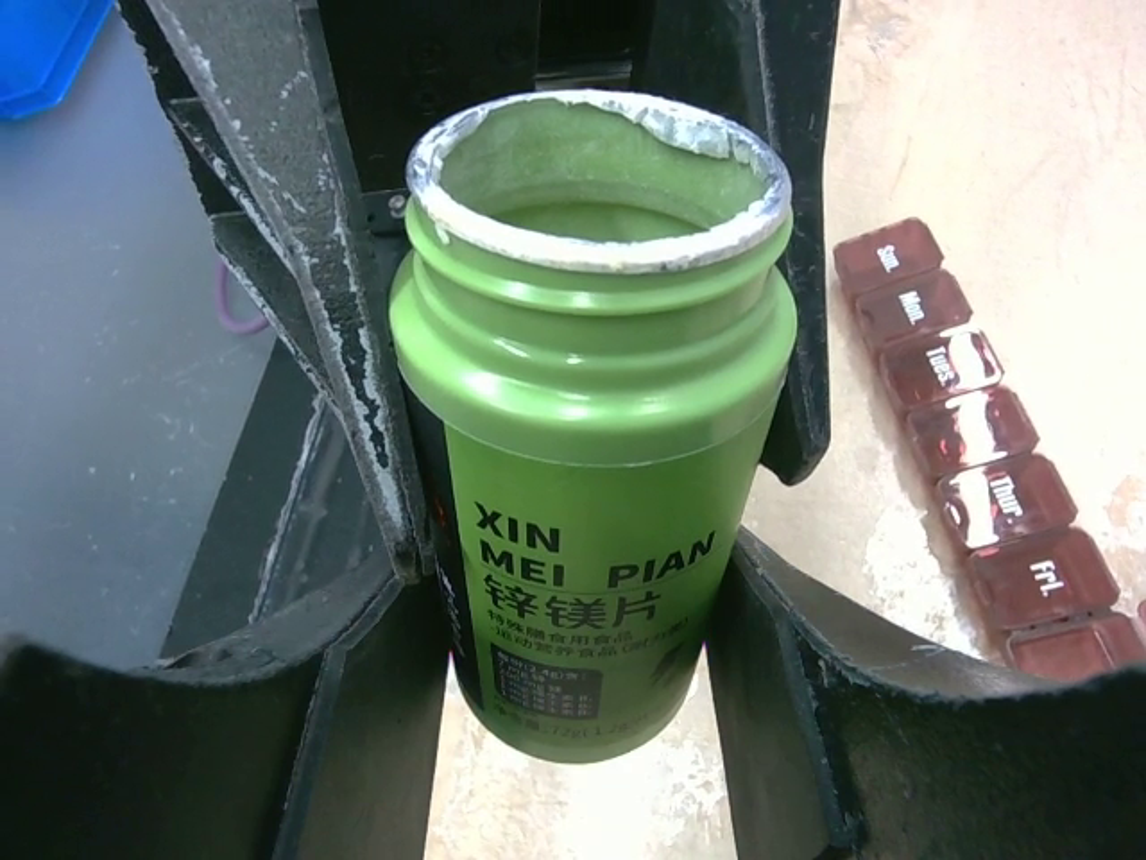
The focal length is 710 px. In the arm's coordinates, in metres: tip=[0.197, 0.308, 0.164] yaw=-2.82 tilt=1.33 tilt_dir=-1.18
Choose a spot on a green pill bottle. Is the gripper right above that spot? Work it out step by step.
Green pill bottle: at (595, 309)
Where the gripper would land: (580, 525)
Offset right in the image ≈ 0.027 m
Offset up in the image ≈ -0.010 m (measured parallel to the ground, though from here the point appears above the landing spot)
Image right, in the arm's axes = (cos(yaw), sin(yaw)) = (cos(-2.82), sin(-2.82)) = (-0.949, -0.316)
Image up, in the arm's axes = (-sin(yaw), cos(yaw)) = (0.316, -0.949)
Move = offset right × image right + offset up × image up = 0.027 × (-0.949, -0.316) + (-0.010) × (0.316, -0.949) = (-0.029, 0.001) m
New position = tip + move = (0.197, 0.308) + (-0.029, 0.001) = (0.168, 0.309) m
Distance to move = √((-0.029)² + 0.001²) = 0.029 m
Lined up (within 0.02 m)? 0.029 ≥ 0.02, so no
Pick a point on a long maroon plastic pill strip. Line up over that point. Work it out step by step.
Long maroon plastic pill strip: at (1044, 586)
Where the gripper would land: (580, 525)
Offset right in the image ≈ 0.124 m
Offset up in the image ≈ 0.009 m (measured parallel to the ground, though from here the point appears below the landing spot)
Image right, in the arm's axes = (cos(yaw), sin(yaw)) = (cos(-2.82), sin(-2.82)) = (-0.949, -0.316)
Image up, in the arm's axes = (-sin(yaw), cos(yaw)) = (0.316, -0.949)
Move = offset right × image right + offset up × image up = 0.124 × (-0.949, -0.316) + 0.009 × (0.316, -0.949) = (-0.115, -0.048) m
New position = tip + move = (0.197, 0.308) + (-0.115, -0.048) = (0.082, 0.260) m
Distance to move = √((-0.115)² + (-0.048)²) = 0.125 m
Lined up to begin with (within 0.02 m)? 0.125 ≥ 0.02, so no
